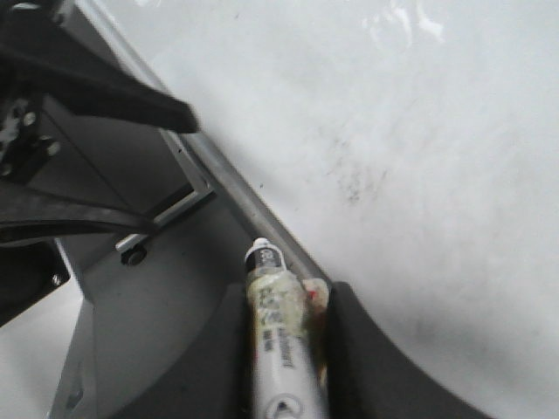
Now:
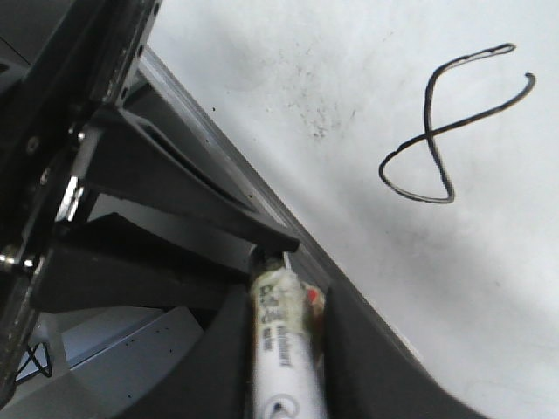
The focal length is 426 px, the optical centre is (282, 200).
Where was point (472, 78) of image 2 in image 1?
[489, 130]
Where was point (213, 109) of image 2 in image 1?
[261, 186]
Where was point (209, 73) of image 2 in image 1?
[258, 155]
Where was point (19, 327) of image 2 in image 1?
moved
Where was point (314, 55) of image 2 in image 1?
[349, 127]
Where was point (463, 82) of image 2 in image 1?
[482, 135]
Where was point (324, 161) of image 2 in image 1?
[360, 223]
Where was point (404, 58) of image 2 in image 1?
[427, 120]
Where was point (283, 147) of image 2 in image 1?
[322, 213]
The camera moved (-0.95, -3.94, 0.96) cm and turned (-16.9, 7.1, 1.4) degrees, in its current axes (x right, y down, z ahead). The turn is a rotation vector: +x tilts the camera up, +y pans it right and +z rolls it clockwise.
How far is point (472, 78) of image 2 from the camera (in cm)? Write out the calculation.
Same point in image 1: (489, 130)
Lens distortion: small
Without the rotation = (489, 130) rotated by (16.9, -7.1, -1.4) degrees = (440, -7)
Shift in y = -7 − 78 = -85 px
Pixels from centre = -7 − 200 = -207 px
Depth = (focal length × move down − pixels from centre × move ahead) ÷ shift = (426 × (-3.94) − (-207) × 0.96) ÷ (-85) = (-1678.44 − (-198.72)) ÷ (-85) = -1479.72 ÷ (-85) = 17.4 cm
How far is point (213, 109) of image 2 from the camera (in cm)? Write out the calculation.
Same point in image 1: (261, 186)
Lens distortion: small
Without the rotation = (261, 186) rotated by (16.9, -7.1, -1.4) degrees = (202, 55)
Shift in y = 55 − 109 = -54 px
Pixels from centre = 55 − 200 = -145 px
Depth = (focal length × move down − pixels from centre × move ahead) ÷ shift = (426 × (-3.94) − (-145) × 0.96) ÷ (-54) = (-1678.44 − (-139.2)) ÷ (-54) = -1539.24 ÷ (-54) = 28.5 cm
